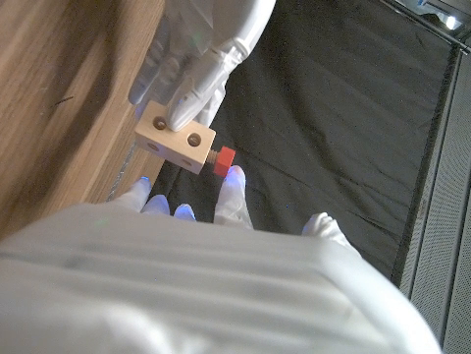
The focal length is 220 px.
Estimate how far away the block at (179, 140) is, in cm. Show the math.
Real span ~ 6.0 cm
Edge pixels: (139, 120), (208, 154)
Apparent span = sqrt((208 - 139)**2 + (154 - 120)**2) = 77 px
Depth = focal length * real span / apparent span = 220 * 6.0 / 77 = 17.1 cm
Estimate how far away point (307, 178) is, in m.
0.69
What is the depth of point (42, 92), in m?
0.18
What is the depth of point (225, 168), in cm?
17.7
